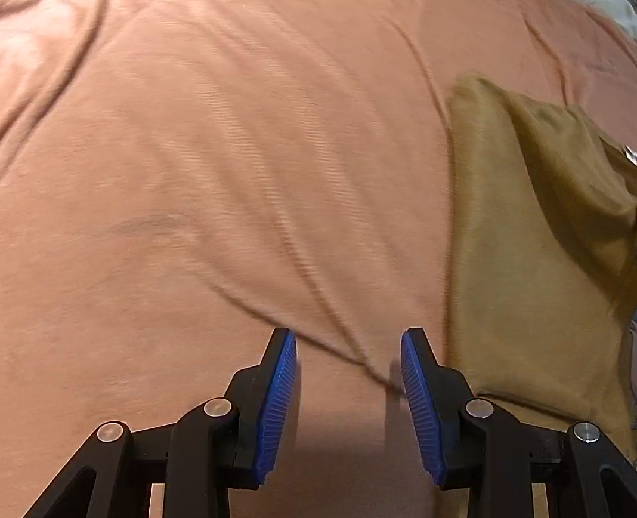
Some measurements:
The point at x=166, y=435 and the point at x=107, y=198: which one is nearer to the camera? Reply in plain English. The point at x=166, y=435 is closest.
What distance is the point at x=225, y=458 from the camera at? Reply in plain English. Around 0.067 m.
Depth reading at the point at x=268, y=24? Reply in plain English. 0.227 m or so.
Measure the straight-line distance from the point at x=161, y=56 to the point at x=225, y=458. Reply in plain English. It comes to 0.226 m.
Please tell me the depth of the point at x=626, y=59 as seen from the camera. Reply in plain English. Estimated at 0.425 m.
